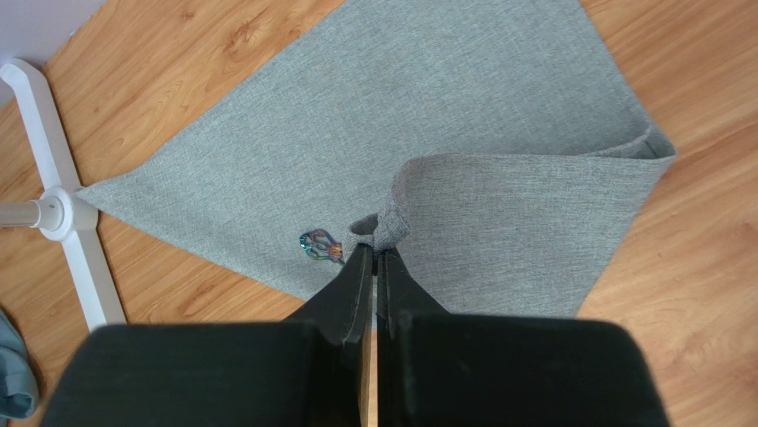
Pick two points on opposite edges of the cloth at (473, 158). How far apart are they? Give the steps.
Real size ≈ 43.6 cm
Edges: (150, 158), (673, 158)
Size in the image = 673 - 150 = 523 px
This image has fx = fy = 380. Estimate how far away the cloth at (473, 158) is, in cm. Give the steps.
Depth = focal length * real size / size in the image = 380 * 43.6 / 523 = 31.7 cm
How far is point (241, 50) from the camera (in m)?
0.359
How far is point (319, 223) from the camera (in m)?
0.327
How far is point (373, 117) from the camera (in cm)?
31.5
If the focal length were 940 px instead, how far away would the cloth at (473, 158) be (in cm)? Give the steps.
Depth = focal length * real size / size in the image = 940 * 43.6 / 523 = 78.4 cm
